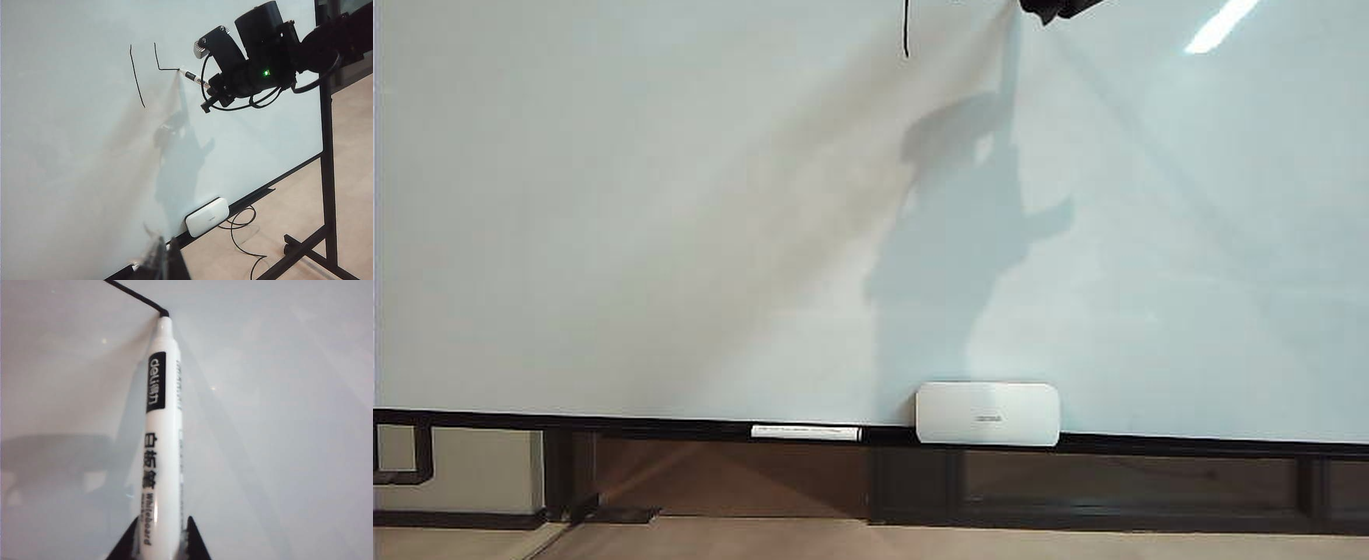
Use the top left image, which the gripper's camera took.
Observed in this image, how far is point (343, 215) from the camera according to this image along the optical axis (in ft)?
5.069

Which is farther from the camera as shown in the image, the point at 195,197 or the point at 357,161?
the point at 357,161

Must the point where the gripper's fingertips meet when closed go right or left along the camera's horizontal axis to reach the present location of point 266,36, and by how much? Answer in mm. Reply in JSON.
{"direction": "right", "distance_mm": 110}

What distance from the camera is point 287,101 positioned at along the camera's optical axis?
31.50 inches

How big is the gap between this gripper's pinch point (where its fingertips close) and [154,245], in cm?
62.2

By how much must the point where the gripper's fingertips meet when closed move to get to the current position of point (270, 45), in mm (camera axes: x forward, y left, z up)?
(267, -116, 167)

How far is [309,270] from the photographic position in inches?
50.04

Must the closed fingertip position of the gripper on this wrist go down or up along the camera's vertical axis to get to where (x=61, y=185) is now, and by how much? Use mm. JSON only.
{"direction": "down", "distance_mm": 51}

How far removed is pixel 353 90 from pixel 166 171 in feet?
12.240

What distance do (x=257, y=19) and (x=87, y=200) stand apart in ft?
1.541

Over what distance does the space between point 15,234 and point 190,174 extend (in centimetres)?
38.8

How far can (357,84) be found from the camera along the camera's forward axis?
3.684m

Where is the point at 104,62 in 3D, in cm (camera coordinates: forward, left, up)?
(52.2, 17.2, 15.3)

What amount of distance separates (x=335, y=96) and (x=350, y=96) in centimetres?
16.7

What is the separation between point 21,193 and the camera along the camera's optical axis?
0.497 metres

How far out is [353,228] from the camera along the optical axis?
1.440 m

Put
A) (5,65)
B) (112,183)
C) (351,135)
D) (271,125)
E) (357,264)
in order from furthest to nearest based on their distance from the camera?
1. (351,135)
2. (357,264)
3. (271,125)
4. (112,183)
5. (5,65)

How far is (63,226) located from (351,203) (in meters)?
1.653

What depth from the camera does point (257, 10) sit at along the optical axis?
35.2 cm

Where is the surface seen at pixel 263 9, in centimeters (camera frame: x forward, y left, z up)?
(34.9, -9.5, 17.2)

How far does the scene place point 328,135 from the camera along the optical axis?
92.4 cm

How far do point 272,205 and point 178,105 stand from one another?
1386 millimetres

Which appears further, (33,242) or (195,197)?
(195,197)

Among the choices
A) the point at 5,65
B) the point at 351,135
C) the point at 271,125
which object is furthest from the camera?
the point at 351,135

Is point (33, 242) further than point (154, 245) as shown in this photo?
No

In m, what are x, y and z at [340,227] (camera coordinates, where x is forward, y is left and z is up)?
(1.471, -0.825, -0.478)

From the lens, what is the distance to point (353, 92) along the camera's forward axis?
345.8 centimetres
